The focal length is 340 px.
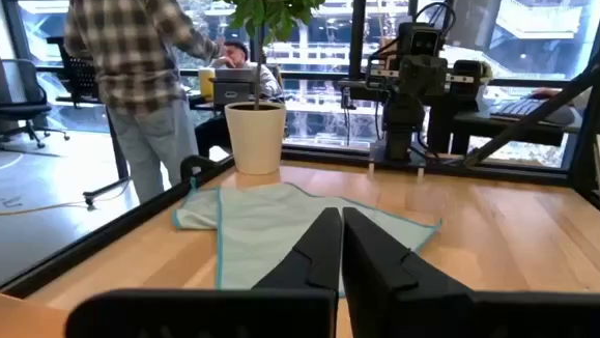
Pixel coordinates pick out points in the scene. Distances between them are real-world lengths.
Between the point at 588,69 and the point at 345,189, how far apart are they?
0.48 metres

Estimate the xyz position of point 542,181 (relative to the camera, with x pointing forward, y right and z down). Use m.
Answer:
(0.632, 0.472, 0.025)

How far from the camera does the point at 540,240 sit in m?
0.45

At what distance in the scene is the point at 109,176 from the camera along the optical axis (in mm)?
3132

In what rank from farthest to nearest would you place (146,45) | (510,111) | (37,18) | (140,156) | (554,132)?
1. (37,18)
2. (140,156)
3. (146,45)
4. (510,111)
5. (554,132)

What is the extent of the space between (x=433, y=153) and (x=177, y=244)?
572 mm

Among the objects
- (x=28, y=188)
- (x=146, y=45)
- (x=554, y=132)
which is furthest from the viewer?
(x=28, y=188)

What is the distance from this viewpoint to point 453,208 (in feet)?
1.77

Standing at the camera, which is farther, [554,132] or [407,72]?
[554,132]

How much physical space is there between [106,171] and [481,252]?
11.526ft

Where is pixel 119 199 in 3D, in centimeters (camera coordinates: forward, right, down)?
(267.3, -141.5, 24.0)

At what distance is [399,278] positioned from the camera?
2.43 inches

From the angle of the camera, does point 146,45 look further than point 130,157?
No

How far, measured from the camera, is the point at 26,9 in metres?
3.96

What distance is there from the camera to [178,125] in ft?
4.70

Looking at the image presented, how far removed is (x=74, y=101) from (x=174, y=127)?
4.554ft

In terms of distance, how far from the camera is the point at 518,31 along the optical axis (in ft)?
8.56

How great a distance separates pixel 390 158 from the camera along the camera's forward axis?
2.377 ft

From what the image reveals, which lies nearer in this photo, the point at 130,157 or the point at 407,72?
the point at 407,72

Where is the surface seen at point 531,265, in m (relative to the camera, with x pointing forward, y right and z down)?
(0.395, 0.281, 0.118)

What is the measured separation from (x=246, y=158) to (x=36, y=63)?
15.789 feet

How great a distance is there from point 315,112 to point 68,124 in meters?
3.16

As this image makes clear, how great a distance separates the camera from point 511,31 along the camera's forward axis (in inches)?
103.37
